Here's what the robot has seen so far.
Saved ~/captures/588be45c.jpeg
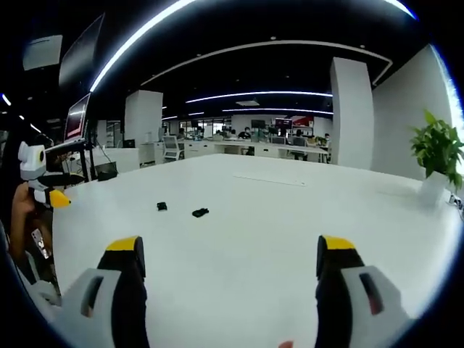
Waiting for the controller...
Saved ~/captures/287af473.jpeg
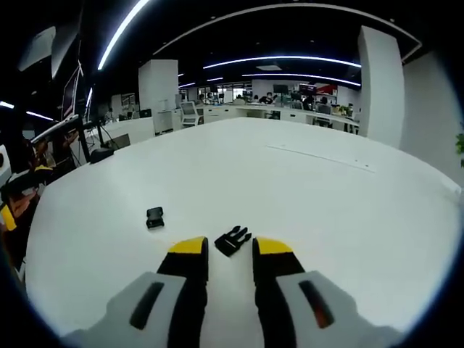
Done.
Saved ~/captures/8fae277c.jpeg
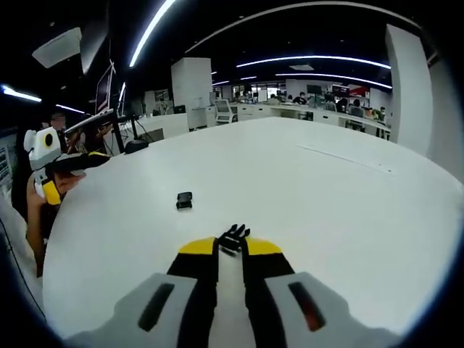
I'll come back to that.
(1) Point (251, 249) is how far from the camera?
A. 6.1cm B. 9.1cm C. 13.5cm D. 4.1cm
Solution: B. 9.1cm
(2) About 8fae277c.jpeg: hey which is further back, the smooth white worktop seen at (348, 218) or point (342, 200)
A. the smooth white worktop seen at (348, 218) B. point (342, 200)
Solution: B. point (342, 200)
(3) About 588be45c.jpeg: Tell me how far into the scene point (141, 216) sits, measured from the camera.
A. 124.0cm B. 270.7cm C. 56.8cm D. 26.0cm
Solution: D. 26.0cm
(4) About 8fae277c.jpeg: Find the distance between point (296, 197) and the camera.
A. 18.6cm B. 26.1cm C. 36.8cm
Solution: A. 18.6cm
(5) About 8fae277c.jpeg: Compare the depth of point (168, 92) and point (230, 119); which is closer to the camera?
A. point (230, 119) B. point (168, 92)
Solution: A. point (230, 119)
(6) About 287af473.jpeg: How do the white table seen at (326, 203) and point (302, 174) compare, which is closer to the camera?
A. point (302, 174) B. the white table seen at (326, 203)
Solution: B. the white table seen at (326, 203)
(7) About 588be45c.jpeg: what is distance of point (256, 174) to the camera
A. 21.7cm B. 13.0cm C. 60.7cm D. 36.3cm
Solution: C. 60.7cm
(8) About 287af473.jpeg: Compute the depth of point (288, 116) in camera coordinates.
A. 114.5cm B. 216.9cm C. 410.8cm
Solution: B. 216.9cm
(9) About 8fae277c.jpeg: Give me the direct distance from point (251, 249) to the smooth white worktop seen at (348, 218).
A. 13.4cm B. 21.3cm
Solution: A. 13.4cm
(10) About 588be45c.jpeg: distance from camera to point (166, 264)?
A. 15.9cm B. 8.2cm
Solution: A. 15.9cm
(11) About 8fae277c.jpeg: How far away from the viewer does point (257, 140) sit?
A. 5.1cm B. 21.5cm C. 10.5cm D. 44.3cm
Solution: D. 44.3cm
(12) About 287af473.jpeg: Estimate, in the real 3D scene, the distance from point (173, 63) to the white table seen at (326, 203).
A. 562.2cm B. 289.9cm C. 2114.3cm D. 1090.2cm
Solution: A. 562.2cm
